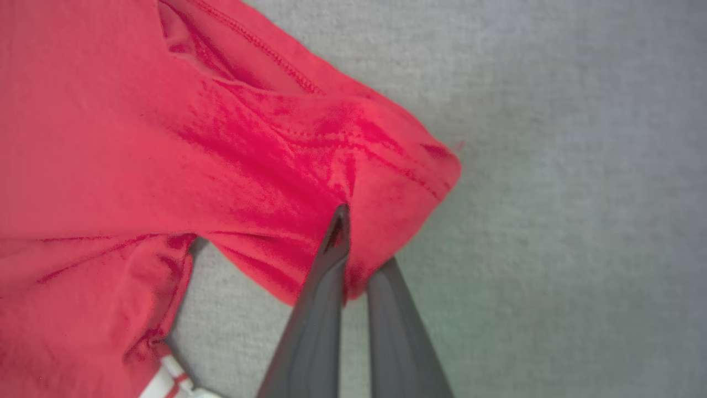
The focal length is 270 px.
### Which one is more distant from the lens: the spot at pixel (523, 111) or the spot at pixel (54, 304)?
spot at pixel (54, 304)

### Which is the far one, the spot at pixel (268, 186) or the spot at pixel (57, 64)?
spot at pixel (57, 64)

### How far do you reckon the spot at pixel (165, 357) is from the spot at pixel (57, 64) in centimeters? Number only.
16.9

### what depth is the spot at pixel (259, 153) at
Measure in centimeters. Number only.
12.0

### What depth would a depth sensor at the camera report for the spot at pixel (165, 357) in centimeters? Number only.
12.9

